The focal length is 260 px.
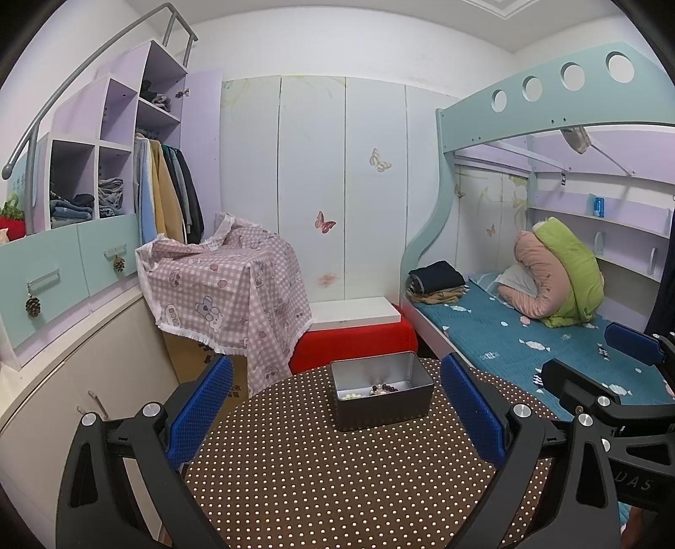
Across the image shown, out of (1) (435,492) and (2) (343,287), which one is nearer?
(1) (435,492)

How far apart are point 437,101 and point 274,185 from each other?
124.9 centimetres

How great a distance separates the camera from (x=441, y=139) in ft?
4.71

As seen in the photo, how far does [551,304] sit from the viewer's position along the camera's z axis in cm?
106.3

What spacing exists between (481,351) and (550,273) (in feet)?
2.15

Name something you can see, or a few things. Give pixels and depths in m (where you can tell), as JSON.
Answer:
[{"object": "pink checked cloth", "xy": [228, 287], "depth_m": 0.799}, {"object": "round brown dotted table", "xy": [320, 482], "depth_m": 0.258}, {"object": "white board", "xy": [355, 312], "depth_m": 1.511}, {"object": "dark bead bracelet", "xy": [388, 388]}, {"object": "wardrobe", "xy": [85, 253]}]

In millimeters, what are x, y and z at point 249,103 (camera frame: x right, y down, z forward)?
(-552, -1099, 1254)

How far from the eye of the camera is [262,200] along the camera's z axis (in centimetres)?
145.8

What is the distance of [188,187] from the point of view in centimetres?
116.8

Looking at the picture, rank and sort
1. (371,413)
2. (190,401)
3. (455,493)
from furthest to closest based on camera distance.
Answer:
(371,413) → (455,493) → (190,401)

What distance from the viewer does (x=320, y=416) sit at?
37.2 cm

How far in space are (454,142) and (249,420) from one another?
167.4 cm

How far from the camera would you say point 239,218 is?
1400 mm

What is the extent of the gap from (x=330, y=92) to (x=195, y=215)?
1.09 meters

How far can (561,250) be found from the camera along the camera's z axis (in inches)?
42.55

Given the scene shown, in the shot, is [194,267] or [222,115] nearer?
[194,267]

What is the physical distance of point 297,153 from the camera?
1.41 metres

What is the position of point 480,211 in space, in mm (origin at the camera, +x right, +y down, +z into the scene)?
(1023, -523, 1652)
